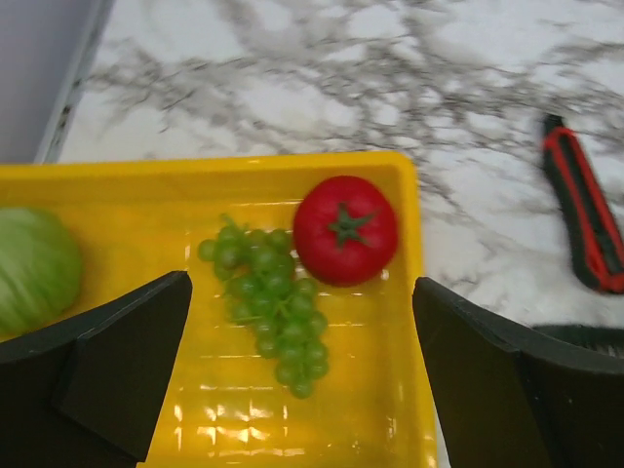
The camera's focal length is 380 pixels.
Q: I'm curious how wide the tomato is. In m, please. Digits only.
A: 0.074
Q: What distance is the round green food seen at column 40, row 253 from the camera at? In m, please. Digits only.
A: 0.268
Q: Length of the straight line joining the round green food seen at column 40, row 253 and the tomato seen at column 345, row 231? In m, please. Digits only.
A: 0.217
